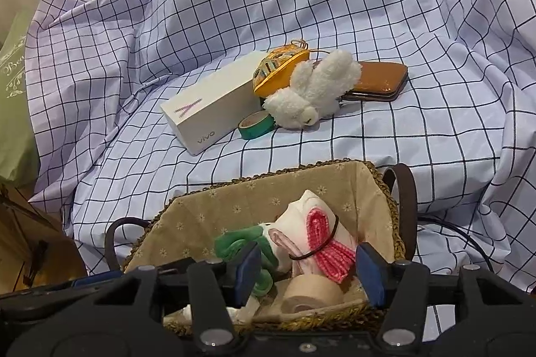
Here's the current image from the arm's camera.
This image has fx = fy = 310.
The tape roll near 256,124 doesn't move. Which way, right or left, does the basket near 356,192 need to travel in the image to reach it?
Left.
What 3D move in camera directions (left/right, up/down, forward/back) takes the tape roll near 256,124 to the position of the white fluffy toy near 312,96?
2.6 inches right, 1.0 inches up and 1.2 inches back.
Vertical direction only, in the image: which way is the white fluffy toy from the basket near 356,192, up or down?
Up.
